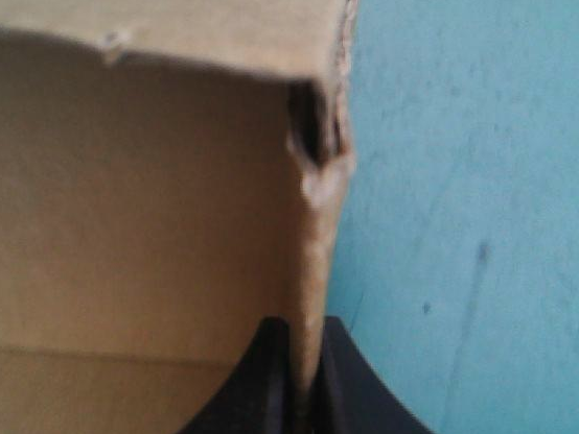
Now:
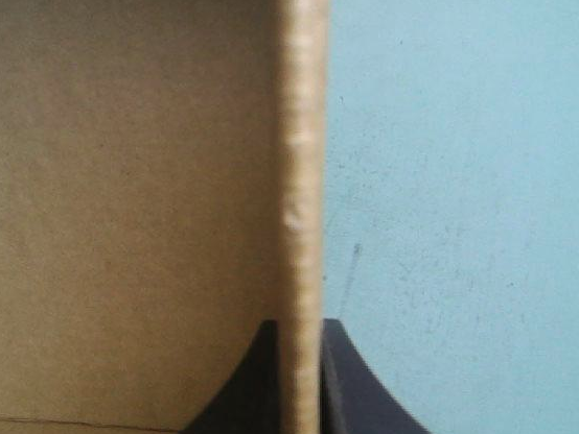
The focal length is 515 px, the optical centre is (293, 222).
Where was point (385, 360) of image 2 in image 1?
[541, 409]
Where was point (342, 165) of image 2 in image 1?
[476, 43]
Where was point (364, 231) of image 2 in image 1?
[514, 178]
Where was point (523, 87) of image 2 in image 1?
out of view
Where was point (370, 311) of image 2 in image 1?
[519, 327]
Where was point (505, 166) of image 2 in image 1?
out of view
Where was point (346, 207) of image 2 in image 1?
[481, 132]
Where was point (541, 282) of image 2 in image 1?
out of view
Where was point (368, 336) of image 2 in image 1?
[514, 370]
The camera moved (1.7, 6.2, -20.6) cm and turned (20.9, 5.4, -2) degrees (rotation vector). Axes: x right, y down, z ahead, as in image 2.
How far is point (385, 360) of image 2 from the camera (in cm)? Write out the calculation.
Same point in image 1: (541, 409)
Lens distortion: small
Without the rotation = (541, 409) rotated by (-20.9, -5.4, 2) degrees = (522, 662)
Shift in y = 662 - 360 = 302 px
Pixels from centre = 662 - 222 = 440 px
Depth = (focal length * move down - pixels from centre * move ahead) / shift = (515 * 6.2 - 440 * (-20.6)) / 302 = (3193 - (-9064)) / 302 = 12257 / 302 = 40.6 cm
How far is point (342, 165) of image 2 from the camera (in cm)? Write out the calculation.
Same point in image 1: (476, 43)
Lens distortion: small
Without the rotation = (476, 43) rotated by (-20.9, -5.4, 2) degrees = (417, 245)
Shift in y = 245 - 165 = 80 px
Pixels from centre = 245 - 222 = 23 px
Depth = (focal length * move down - pixels from centre * move ahead) / shift = (515 * 6.2 - 23 * (-20.6)) / 80 = (3193 - (-473.8)) / 80 = 3666.8 / 80 = 45.8 cm
